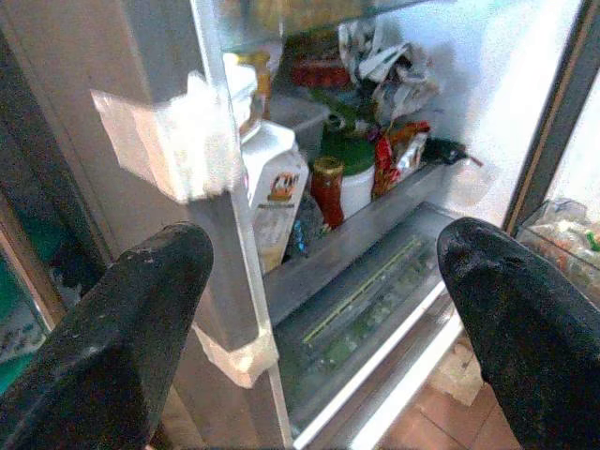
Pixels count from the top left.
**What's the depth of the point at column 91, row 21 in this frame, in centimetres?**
13.0 centimetres

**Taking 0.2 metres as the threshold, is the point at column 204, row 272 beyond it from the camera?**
no

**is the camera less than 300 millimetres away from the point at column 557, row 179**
no

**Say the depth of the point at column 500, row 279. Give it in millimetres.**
73 millimetres

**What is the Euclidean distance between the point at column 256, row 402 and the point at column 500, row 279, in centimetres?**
24.2 centimetres

